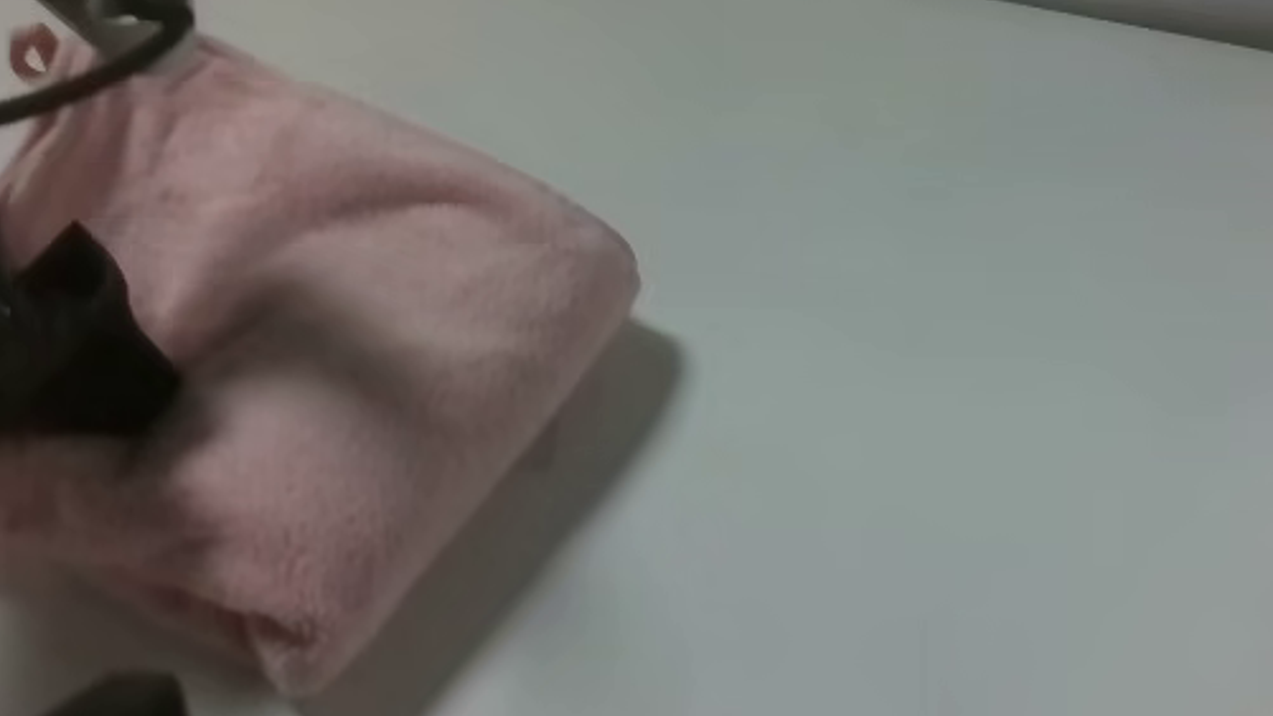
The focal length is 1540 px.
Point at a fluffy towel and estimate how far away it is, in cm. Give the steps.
Position in the image: (377, 308)
Opposite edges: (132, 599), (379, 115)
Size in the image = sqrt((379 - 132)^2 + (599 - 115)^2) = 543 px
Real size ≈ 15.7 cm
Distance from the camera = focal length * real size / size in the image = 1540 * 15.7 / 543 = 44.5 cm
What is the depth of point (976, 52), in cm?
65.1
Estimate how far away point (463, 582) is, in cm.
43.8
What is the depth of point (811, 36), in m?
0.643
